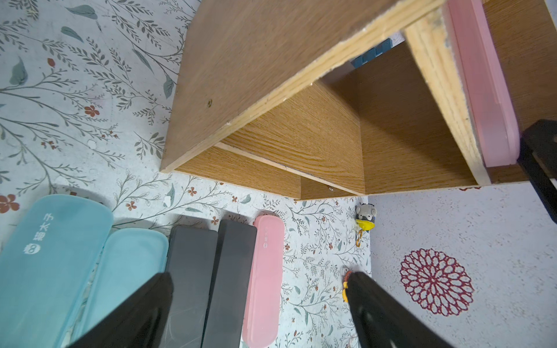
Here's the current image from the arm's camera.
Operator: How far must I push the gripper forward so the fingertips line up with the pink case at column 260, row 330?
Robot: Approx. 138 mm
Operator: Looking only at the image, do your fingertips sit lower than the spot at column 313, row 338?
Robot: No
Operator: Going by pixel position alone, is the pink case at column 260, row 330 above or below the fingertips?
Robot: Below
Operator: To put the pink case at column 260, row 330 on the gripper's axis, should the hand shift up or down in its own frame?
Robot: Down
